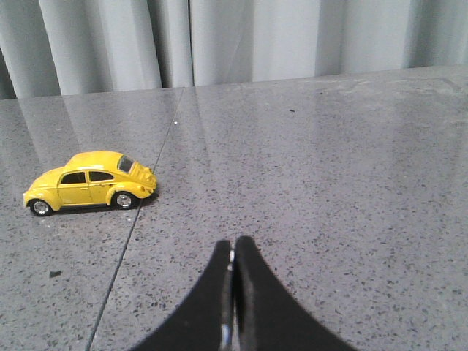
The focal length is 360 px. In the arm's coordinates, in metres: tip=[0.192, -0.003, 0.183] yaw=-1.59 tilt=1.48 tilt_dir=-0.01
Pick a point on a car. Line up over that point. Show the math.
Car: at (91, 183)
Going straight down, the gripper lands: below the picture
Gap right in the picture: about -0.125 m
Gap up in the picture: about 0.166 m
Picture right, in the arm's axes = (cos(yaw), sin(yaw)) = (cos(-1.59), sin(-1.59)) = (-0.019, -1.000)
Picture up, in the arm's axes = (-sin(yaw), cos(yaw)) = (1.000, -0.019)
Move = gap right * picture right + gap up * picture up = -0.125 * (-0.019, -1.000) + 0.166 * (1.000, -0.019) = (0.168, 0.122) m
Target = tip + move = (0.192, -0.003) + (0.168, 0.122) = (0.360, 0.119) m
Length of the move = sqrt(0.168^2 + 0.122^2) = 0.208 m
Lined up already (within 0.02 m)? 0.208 >= 0.02, so no
